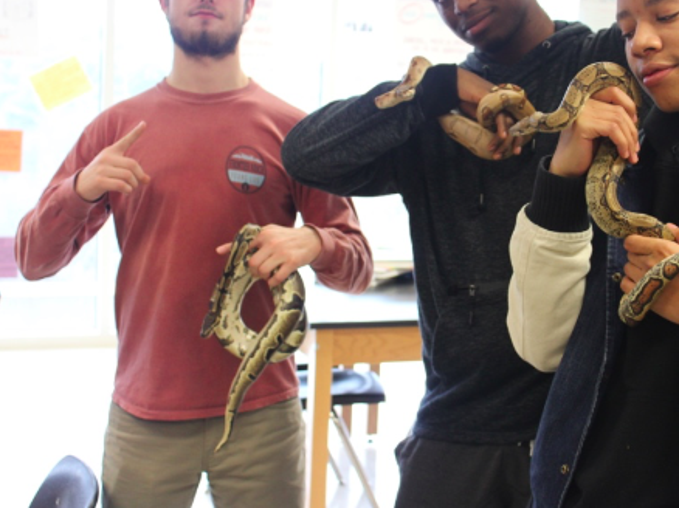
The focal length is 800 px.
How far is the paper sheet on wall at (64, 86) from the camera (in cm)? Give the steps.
Opposite edges: (37, 95), (85, 71)
Physical size ≈ 27.6 cm
Size in the image = √((85 - 37)² + (95 - 71)²) = 54 px
Depth = focal length · physical size / size in the image = 800 · 27.6 / 54 = 408.9 cm
